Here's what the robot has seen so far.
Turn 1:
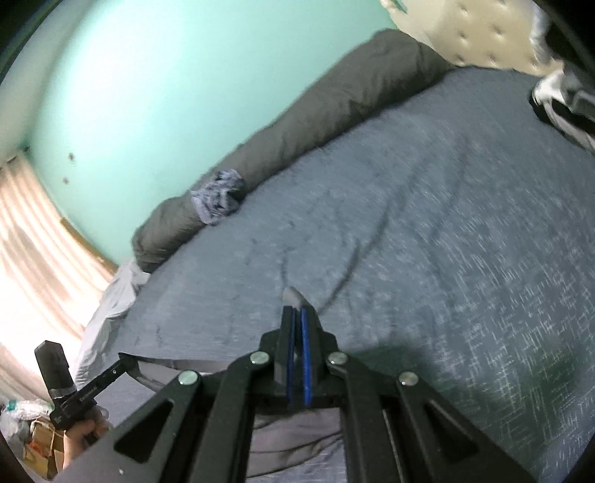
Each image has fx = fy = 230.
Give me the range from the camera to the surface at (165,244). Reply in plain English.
I'd say 103.0 cm.

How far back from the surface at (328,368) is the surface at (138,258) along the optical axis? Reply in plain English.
101.7 cm.

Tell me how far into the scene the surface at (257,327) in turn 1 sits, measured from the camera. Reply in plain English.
Its depth is about 31.3 cm.

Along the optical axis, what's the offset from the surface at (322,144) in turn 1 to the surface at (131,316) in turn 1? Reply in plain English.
The gap is 12.1 cm.

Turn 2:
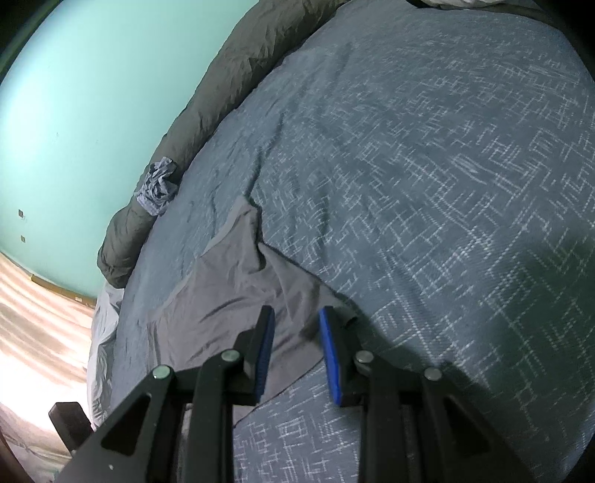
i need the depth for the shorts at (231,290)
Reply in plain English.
Looks like 22.6 cm.

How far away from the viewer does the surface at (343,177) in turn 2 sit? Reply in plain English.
Its depth is about 18.1 cm.

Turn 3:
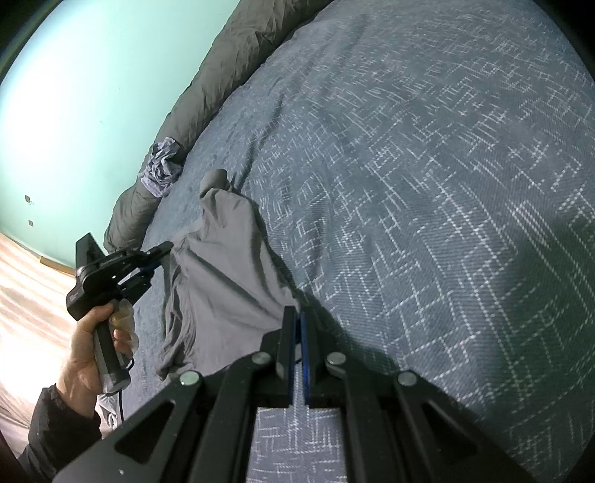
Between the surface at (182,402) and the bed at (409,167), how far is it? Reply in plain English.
Just about 13.6 cm.

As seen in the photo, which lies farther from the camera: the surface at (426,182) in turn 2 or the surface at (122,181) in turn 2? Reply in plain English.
the surface at (122,181) in turn 2

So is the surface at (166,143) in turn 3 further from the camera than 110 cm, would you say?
no

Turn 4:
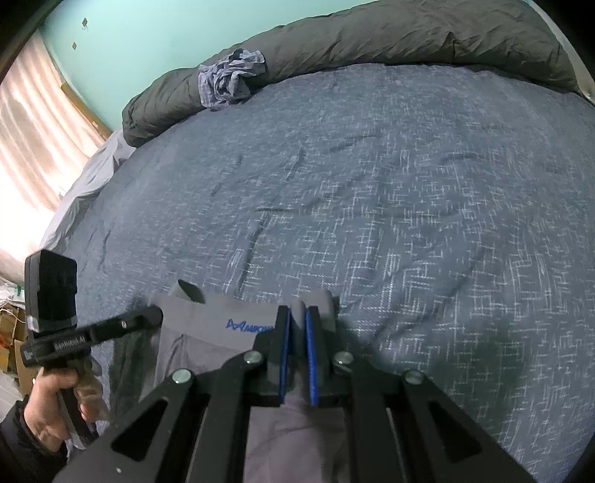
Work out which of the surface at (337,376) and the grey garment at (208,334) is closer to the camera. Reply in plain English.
The surface at (337,376) is nearer the lens.

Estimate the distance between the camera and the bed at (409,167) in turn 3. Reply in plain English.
I'd estimate 10.0 cm.

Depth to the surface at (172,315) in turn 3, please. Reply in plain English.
Somewhere near 23.2 cm.

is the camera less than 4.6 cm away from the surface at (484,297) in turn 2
no

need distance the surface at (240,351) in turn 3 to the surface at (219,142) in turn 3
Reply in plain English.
Approximately 46.8 cm.

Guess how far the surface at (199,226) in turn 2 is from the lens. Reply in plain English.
Roughly 39.3 cm.

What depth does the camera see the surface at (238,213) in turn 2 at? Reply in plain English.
About 27.0 cm.

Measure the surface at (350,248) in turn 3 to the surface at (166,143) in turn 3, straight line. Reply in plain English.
It comes to 88.0 cm.

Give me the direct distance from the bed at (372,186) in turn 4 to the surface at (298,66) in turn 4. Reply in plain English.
Estimated: 51.2 cm.

